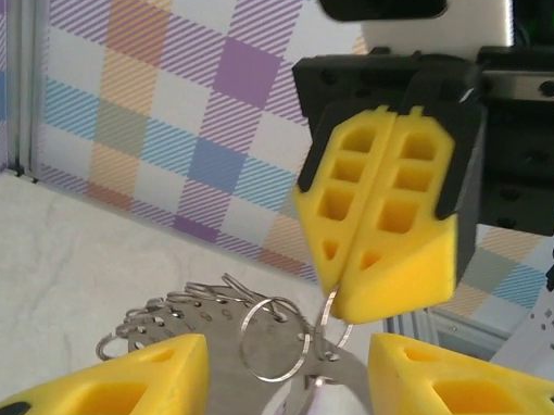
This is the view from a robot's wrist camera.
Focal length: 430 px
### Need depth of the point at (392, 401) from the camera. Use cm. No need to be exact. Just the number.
8

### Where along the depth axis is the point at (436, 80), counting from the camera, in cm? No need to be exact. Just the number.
13

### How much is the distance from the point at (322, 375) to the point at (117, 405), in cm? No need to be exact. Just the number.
7

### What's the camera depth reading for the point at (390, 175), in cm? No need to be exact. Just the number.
13

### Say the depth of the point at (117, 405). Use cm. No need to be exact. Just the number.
7

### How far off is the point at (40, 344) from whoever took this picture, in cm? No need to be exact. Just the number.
53

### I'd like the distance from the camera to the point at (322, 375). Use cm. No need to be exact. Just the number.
13

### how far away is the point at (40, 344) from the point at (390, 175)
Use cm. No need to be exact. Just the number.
55

